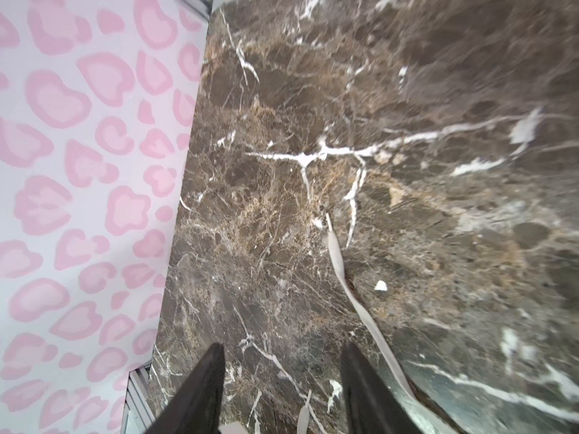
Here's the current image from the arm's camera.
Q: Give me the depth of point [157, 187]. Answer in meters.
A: It's 0.484 meters away.
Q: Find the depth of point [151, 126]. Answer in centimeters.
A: Depth: 44.7 centimeters.
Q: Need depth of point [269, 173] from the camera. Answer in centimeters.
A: I'd say 30.4 centimeters.
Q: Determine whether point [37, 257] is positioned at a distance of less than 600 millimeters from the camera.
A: Yes.
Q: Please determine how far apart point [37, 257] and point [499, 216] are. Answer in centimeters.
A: Looks like 58.7 centimeters.
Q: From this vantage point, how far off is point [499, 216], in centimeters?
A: Estimated at 17.1 centimeters.
